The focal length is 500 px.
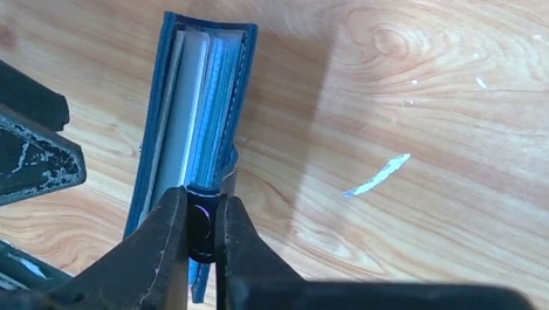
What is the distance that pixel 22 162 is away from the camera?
0.147 meters

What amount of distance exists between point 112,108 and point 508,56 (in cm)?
17.9

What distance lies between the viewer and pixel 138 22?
23.8cm

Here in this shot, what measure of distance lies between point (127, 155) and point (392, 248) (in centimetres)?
13.5

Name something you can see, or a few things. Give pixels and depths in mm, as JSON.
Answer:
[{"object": "holder", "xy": [203, 97], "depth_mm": 166}]

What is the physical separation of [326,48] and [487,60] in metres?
0.063

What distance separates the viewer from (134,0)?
0.778 ft

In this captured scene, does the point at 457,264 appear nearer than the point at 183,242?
No

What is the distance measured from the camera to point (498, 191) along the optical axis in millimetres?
210

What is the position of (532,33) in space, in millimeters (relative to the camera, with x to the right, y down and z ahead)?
(97, -46, 198)

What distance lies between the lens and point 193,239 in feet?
0.442

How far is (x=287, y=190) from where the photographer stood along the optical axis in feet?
0.759

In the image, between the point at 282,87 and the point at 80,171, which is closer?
the point at 80,171

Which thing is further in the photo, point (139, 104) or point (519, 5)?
point (139, 104)

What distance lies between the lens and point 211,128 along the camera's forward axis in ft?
0.547

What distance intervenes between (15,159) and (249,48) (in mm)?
83

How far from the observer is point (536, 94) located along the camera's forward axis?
0.659 feet

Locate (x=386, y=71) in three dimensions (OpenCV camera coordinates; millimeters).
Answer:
(46, -35, 213)
